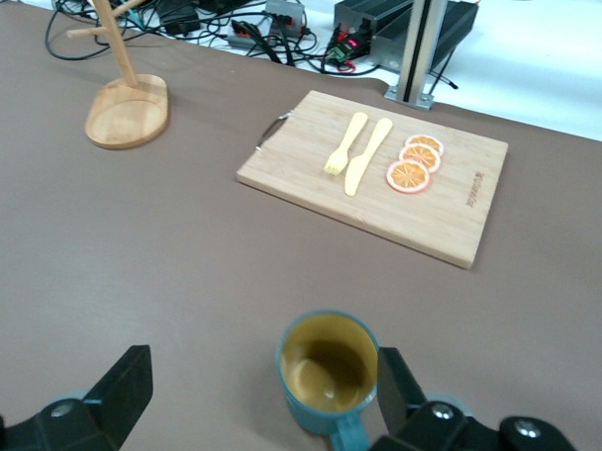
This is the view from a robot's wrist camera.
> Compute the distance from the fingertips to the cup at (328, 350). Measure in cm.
Roughly 21.9 centimetres.
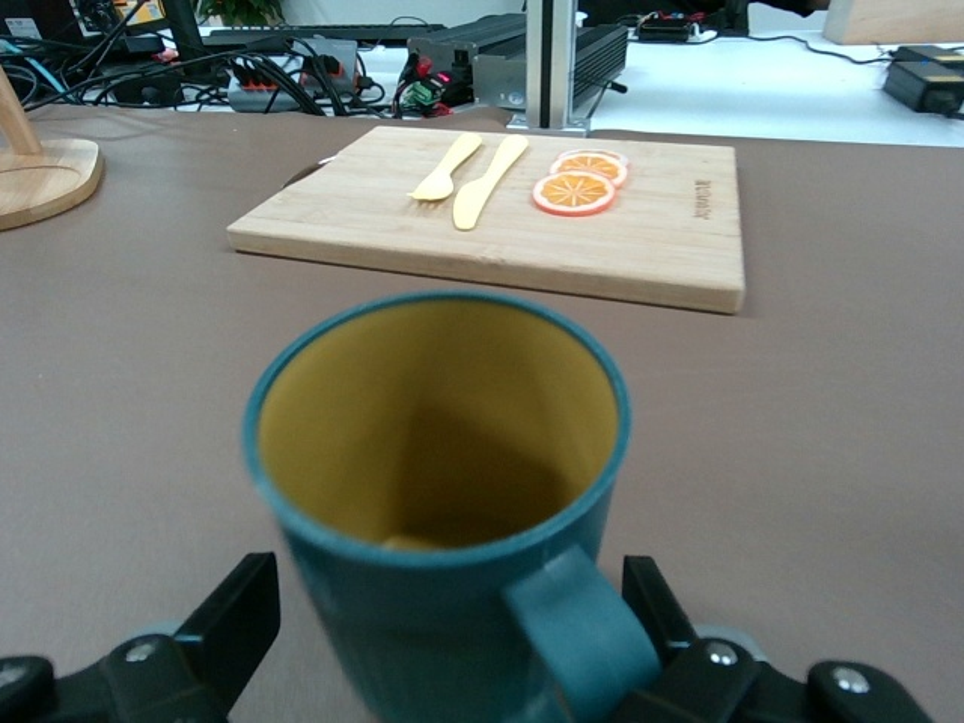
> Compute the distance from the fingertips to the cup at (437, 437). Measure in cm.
Roughly 4.6 centimetres.
